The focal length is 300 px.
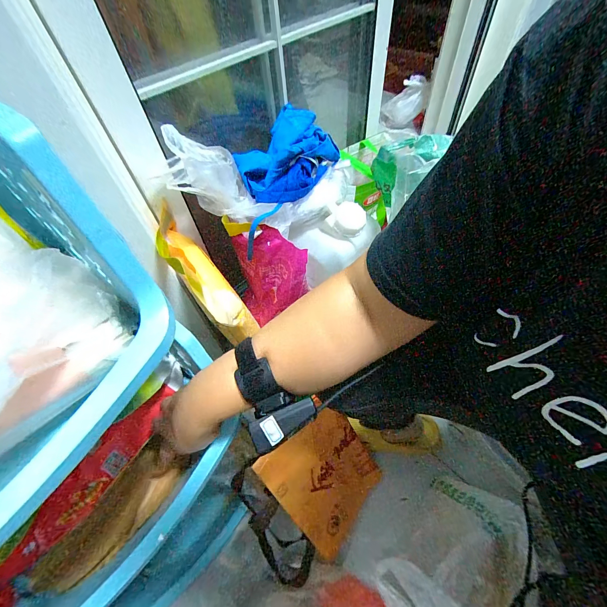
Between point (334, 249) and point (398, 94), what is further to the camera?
point (398, 94)

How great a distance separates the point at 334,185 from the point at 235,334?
1.218 feet

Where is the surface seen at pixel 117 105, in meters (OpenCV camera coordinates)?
(-0.267, -0.284, 0.428)

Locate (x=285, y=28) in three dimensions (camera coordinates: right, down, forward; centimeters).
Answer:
(-3.4, -53.2, 57.8)

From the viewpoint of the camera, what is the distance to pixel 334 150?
650mm

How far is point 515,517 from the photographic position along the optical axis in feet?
1.530

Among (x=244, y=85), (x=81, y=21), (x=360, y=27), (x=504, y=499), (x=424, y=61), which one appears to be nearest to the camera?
(x=81, y=21)

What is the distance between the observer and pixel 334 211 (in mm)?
609

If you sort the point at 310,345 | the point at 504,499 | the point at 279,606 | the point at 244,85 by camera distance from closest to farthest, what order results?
the point at 310,345
the point at 279,606
the point at 504,499
the point at 244,85

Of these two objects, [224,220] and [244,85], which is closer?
[224,220]

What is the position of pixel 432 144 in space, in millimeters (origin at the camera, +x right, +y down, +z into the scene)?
(260, -320, 601)

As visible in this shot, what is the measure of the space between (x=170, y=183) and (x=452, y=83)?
140.3 centimetres

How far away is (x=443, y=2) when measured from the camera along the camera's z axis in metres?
1.107

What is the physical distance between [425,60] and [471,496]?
5.313 ft

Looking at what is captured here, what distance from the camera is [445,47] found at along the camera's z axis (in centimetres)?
120.7

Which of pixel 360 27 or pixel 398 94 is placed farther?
pixel 398 94

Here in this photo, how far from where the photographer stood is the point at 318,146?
24.36 inches

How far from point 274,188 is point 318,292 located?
0.353m

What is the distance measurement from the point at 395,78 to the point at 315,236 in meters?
1.068

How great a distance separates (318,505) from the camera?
0.558 meters

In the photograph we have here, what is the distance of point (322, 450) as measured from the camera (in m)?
0.583

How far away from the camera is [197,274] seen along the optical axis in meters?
0.481

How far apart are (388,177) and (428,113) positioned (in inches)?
43.54
